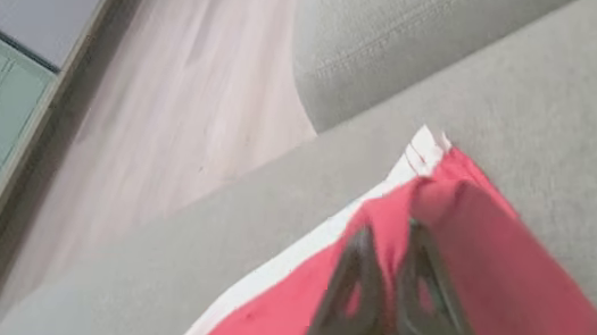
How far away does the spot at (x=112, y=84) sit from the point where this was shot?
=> 2.48 meters
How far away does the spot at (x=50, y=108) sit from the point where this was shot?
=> 2.42 meters
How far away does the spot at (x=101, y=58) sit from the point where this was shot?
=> 2.88 meters
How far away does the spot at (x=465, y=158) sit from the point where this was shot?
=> 0.23 meters
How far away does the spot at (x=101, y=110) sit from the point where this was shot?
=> 2.36 meters
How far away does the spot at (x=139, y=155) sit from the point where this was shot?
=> 1.77 meters
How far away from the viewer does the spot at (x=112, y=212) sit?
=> 1.68 meters
